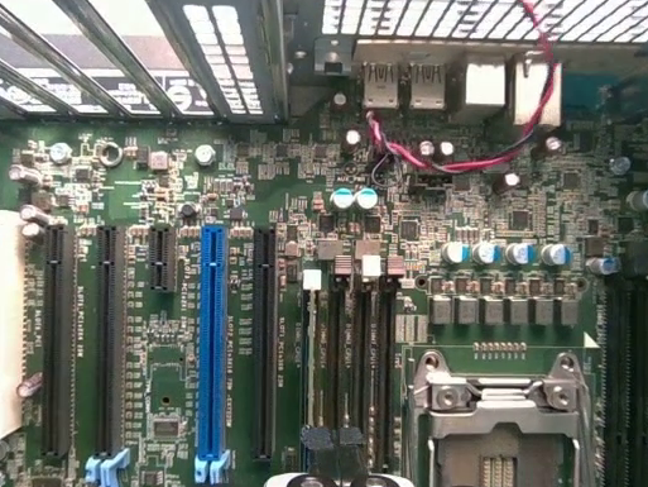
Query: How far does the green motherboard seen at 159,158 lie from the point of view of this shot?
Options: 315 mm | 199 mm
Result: 199 mm
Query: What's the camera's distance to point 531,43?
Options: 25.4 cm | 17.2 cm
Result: 17.2 cm
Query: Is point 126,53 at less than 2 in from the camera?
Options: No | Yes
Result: No
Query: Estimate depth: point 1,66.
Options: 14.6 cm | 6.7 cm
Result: 14.6 cm
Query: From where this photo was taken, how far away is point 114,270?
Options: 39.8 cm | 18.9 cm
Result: 18.9 cm
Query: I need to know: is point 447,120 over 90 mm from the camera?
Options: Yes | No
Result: Yes
